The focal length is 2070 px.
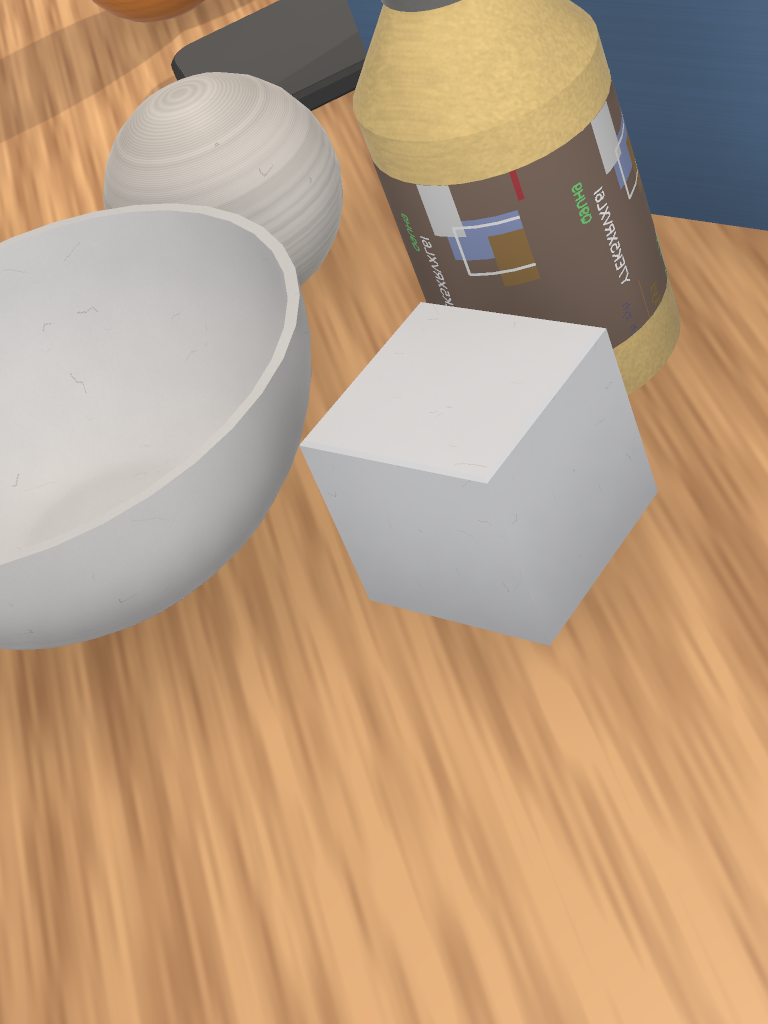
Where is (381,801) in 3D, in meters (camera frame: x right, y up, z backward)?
(-0.001, -0.061, -0.436)

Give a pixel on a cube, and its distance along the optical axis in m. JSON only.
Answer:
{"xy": [484, 468], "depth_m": 0.425}

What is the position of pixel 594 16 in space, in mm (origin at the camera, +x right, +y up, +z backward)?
(53, 126, -526)

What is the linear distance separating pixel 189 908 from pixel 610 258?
0.180m

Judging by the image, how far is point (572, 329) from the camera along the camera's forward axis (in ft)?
1.478

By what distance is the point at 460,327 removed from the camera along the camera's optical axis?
46.5cm

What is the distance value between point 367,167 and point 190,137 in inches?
3.79

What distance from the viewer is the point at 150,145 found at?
55.1 centimetres

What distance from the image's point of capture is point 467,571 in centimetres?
45.0

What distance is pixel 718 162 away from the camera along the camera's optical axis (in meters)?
0.535

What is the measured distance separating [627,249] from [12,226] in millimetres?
260

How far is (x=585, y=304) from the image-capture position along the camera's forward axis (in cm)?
49.0

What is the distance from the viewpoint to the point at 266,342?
1.729 ft

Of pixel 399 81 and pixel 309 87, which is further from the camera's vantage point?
pixel 309 87

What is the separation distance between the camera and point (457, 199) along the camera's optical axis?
18.54 inches

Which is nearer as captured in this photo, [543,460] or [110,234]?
[543,460]

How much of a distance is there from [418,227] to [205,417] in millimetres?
92
